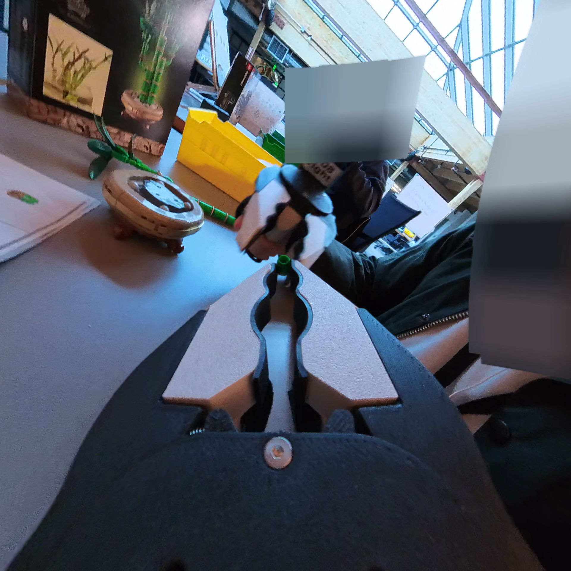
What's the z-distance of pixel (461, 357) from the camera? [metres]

0.254 m

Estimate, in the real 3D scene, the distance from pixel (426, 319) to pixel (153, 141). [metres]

0.539 m

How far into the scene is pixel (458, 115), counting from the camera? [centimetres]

498.5 cm

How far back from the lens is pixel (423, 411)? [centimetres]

6.1 cm

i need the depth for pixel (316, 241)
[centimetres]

22.5 cm

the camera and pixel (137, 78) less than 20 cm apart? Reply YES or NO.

NO

